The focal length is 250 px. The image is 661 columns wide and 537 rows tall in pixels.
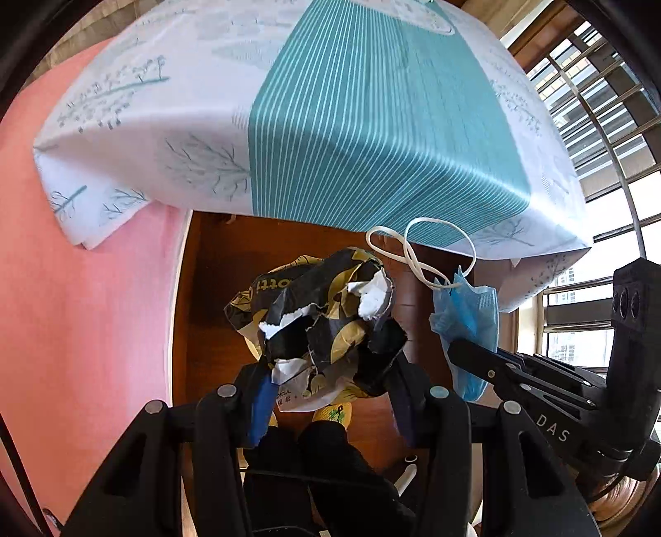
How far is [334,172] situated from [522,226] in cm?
19.8

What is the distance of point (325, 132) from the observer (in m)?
0.14

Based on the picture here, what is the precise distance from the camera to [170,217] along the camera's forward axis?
1.110 ft

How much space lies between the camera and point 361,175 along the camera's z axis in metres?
0.17

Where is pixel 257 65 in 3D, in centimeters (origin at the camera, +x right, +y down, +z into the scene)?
(-5.1, -15.0, 12.6)

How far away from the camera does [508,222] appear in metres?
0.20

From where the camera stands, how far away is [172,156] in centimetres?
15.0

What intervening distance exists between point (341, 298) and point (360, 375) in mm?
30

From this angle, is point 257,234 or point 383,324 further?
point 257,234

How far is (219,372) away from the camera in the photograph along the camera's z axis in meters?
0.67

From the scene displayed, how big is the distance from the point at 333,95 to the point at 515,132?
20.0cm

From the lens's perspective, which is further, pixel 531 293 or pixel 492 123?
pixel 531 293

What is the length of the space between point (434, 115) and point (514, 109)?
172mm

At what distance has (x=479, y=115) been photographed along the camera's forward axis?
166mm

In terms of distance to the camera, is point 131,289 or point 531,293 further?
point 531,293

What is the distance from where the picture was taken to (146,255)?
11.37 inches

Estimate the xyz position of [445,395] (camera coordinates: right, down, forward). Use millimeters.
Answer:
(38, 38, 71)

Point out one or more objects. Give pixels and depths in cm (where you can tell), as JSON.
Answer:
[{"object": "crumpled black-and-yellow paper wrapper", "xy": [326, 305], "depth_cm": 8.6}, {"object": "pink cloth", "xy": [82, 310]}, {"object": "barred window", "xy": [599, 103]}, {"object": "mask", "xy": [471, 314]}]
